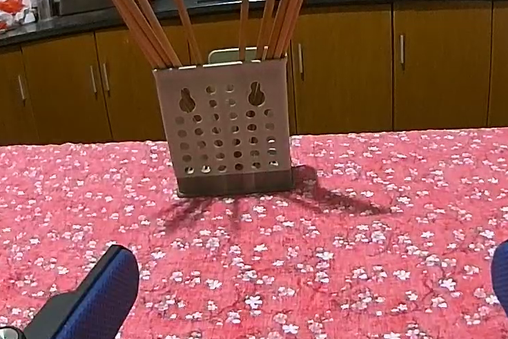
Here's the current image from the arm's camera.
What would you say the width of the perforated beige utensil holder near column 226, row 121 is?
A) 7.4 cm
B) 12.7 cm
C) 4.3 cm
B) 12.7 cm
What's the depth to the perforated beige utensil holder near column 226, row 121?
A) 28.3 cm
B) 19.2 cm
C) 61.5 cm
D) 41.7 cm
D) 41.7 cm
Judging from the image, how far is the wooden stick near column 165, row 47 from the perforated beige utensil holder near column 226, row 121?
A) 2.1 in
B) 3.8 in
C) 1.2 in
B) 3.8 in
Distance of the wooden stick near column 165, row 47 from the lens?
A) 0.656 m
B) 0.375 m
B) 0.375 m
